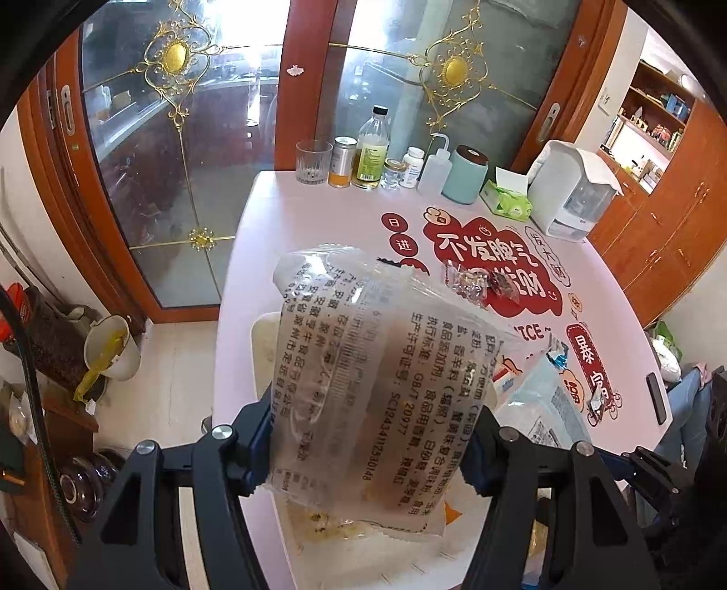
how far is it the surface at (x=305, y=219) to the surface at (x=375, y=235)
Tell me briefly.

Estimated: 0.138m.

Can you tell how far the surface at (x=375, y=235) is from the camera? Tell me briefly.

Somewhere near 0.515m.

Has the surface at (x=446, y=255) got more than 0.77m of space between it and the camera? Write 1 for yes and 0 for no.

0

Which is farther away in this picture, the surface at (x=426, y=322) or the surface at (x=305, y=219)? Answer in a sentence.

The surface at (x=305, y=219) is further away.

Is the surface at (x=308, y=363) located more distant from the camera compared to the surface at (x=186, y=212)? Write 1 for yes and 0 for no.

0

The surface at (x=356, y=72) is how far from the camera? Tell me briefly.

0.454m.

